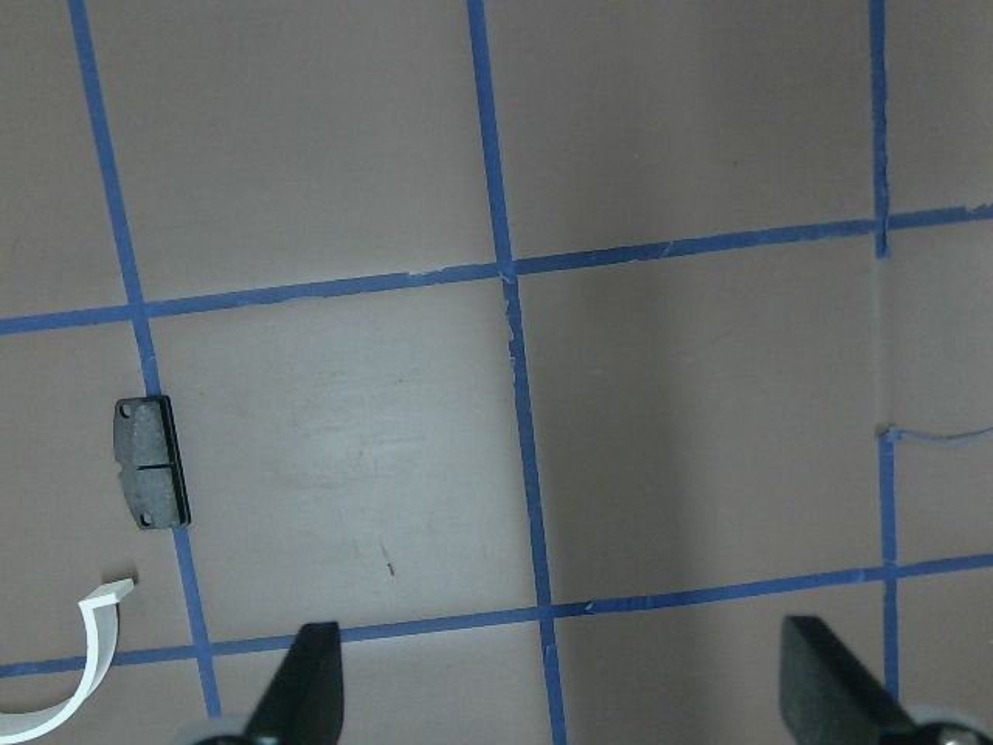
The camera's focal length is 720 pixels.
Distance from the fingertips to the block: 0.393 metres.
